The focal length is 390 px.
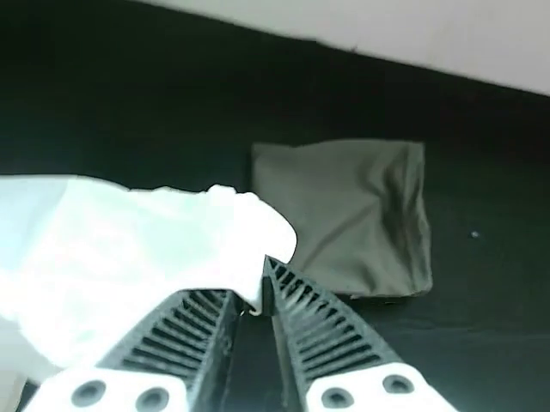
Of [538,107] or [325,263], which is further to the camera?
[538,107]

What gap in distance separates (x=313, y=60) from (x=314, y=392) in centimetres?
43.4

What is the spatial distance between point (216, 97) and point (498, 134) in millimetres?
334

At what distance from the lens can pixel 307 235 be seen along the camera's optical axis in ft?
1.18

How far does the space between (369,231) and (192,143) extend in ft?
0.64

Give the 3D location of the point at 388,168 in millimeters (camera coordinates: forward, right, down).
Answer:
(388, 117, -32)

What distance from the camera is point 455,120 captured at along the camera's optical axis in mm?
461

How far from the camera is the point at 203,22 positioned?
0.45 m

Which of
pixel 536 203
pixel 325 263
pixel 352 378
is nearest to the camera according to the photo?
pixel 352 378

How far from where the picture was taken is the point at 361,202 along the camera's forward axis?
0.38 meters

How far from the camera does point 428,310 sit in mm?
379

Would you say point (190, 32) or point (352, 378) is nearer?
point (352, 378)

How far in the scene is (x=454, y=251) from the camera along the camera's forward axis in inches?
15.89

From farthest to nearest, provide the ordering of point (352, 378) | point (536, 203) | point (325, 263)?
point (536, 203) > point (325, 263) > point (352, 378)

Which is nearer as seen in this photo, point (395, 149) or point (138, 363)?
point (138, 363)

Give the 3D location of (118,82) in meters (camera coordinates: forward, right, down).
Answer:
(0.406, -0.158, -0.122)

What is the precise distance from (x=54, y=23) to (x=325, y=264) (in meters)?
0.38

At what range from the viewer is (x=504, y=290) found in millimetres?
398

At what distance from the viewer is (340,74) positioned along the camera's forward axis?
0.46 metres

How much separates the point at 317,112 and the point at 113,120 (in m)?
0.21

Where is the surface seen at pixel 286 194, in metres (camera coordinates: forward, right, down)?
(0.372, 0.015, -0.006)

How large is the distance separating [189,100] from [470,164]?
32.0 centimetres

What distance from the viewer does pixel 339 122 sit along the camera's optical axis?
434 millimetres
